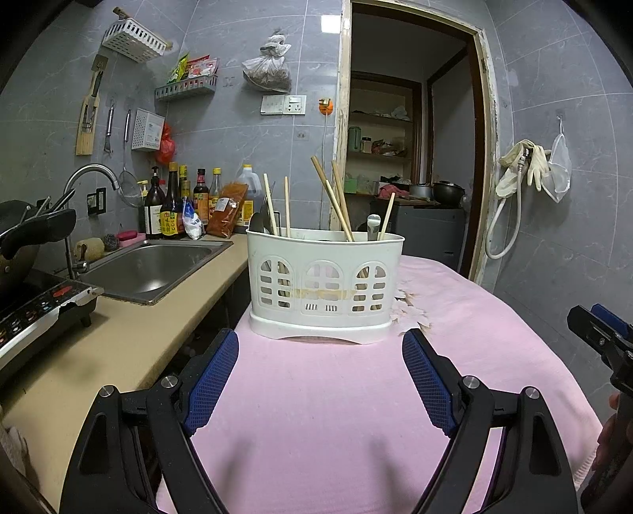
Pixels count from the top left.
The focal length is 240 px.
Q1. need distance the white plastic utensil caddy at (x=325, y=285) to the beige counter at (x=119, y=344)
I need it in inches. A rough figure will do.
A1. roughly 11 inches

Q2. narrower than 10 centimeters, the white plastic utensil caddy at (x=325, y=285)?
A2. no

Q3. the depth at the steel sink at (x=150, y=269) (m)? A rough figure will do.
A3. roughly 0.66 meters

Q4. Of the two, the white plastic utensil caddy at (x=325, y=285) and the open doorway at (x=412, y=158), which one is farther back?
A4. the open doorway

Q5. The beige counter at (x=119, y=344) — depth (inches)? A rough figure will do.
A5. roughly 8 inches

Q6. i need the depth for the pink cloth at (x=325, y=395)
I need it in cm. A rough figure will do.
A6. roughly 20 centimeters

